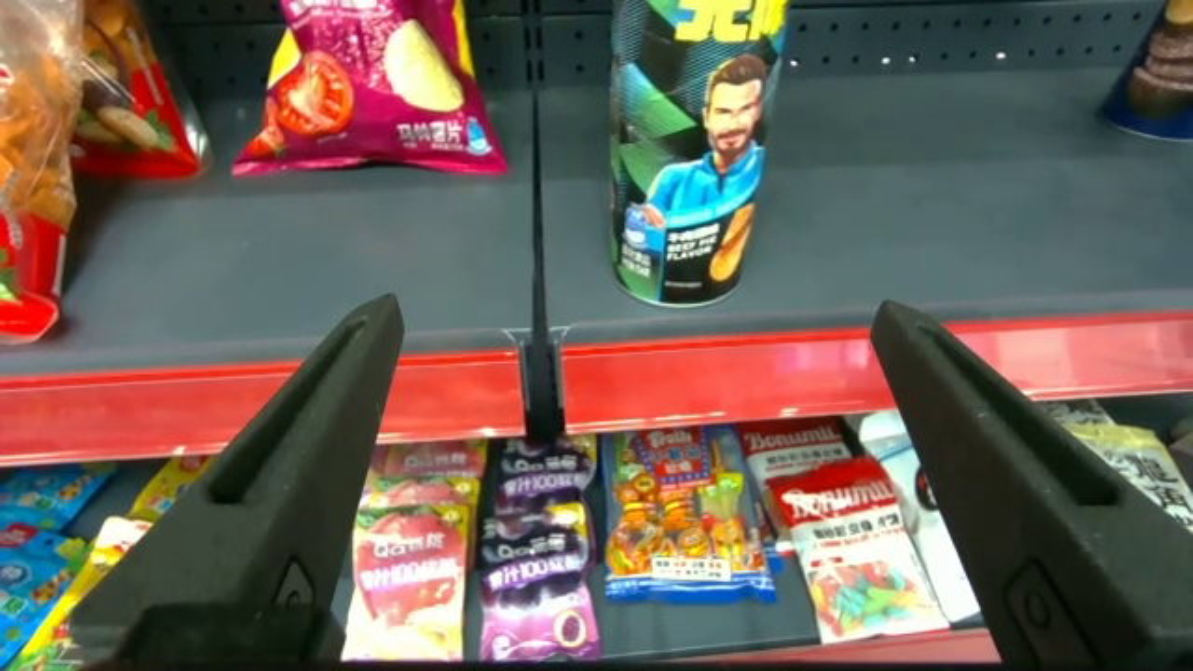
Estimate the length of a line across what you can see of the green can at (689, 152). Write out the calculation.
True span ≈ 5.9 cm
Edge pixels: (613, 151), (764, 153)
Span in pixels = √((764 − 613)² + (153 − 151)²) = 151 px
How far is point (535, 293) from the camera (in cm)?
29.3
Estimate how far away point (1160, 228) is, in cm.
32.7
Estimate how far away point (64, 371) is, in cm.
25.7
